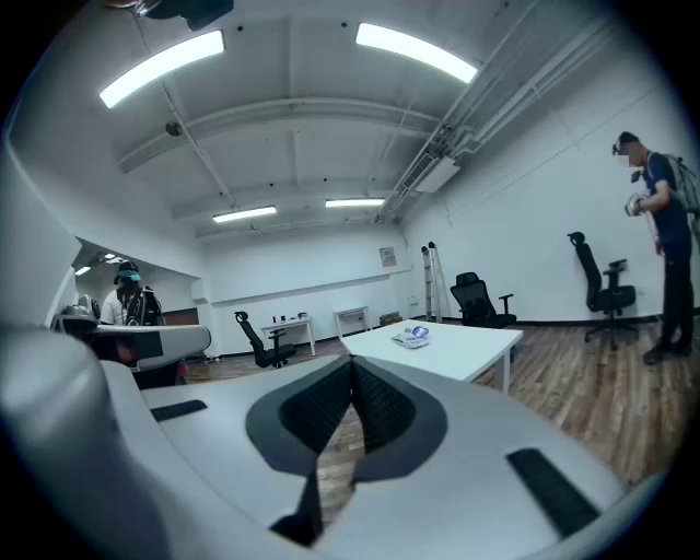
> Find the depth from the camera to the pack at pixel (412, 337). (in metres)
0.725 metres
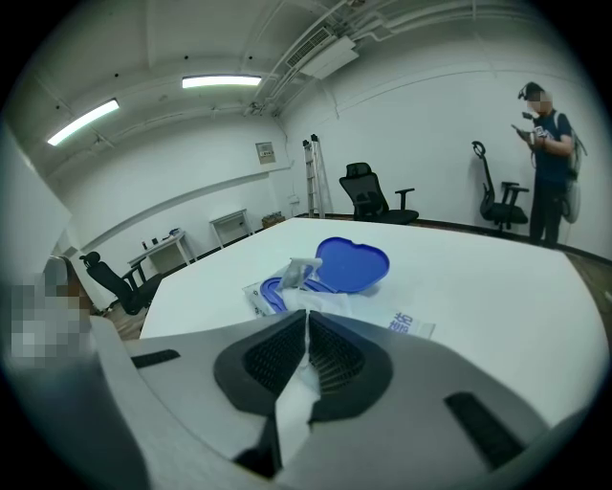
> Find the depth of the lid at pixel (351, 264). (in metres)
0.188 metres
